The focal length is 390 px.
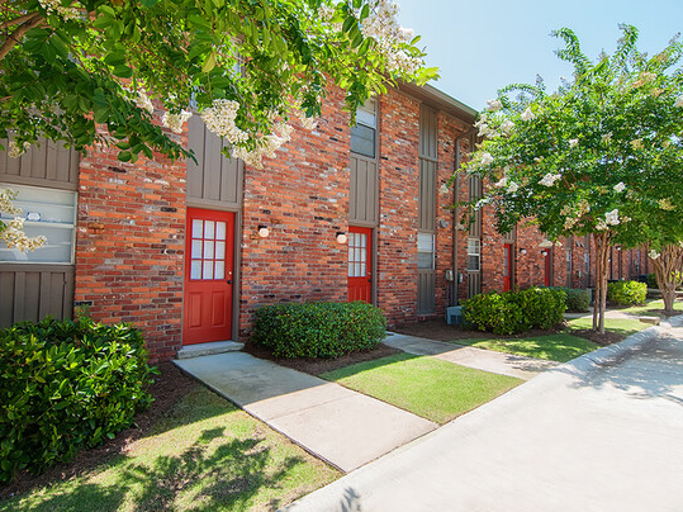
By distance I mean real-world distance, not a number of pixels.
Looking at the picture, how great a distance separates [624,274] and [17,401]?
101ft

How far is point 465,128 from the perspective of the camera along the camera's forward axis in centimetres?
1136

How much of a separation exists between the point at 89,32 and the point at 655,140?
30.7 ft

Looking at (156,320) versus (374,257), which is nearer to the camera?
(156,320)

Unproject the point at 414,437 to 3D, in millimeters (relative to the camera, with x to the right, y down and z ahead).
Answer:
(660, 1630, 3494)

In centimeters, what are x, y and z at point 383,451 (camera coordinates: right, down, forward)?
(35, 163, 324)

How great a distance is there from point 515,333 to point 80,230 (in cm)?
855

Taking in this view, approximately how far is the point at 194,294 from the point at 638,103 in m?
8.74

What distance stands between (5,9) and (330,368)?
4930 millimetres

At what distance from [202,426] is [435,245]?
8.00 metres

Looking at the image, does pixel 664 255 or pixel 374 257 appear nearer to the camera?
pixel 374 257

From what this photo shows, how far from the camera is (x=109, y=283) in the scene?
516cm

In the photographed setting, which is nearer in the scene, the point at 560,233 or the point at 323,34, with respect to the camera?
the point at 323,34

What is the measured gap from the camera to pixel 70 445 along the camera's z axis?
300 centimetres

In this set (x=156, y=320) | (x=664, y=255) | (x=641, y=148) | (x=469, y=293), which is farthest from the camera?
(x=664, y=255)

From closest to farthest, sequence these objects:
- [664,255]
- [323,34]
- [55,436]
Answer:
[55,436], [323,34], [664,255]

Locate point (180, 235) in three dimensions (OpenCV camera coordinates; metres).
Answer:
(-2.37, -0.31, 5.79)

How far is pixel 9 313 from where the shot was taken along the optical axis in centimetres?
457

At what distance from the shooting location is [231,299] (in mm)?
6597

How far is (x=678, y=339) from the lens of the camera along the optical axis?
9192 millimetres

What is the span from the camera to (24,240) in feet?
9.31

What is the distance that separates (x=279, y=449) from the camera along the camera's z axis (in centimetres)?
329

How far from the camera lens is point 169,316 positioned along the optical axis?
5.64 meters
